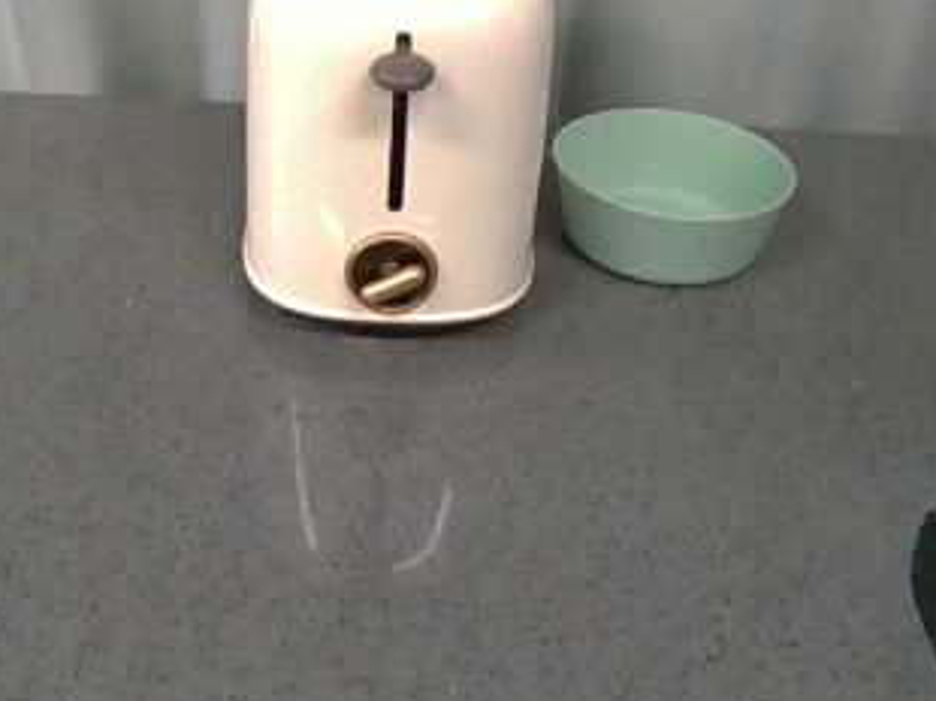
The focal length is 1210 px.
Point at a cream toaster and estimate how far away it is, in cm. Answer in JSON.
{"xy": [397, 64], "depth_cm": 46.4}
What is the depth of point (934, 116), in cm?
76.2
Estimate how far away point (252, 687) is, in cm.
38.6
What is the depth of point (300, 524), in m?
0.450
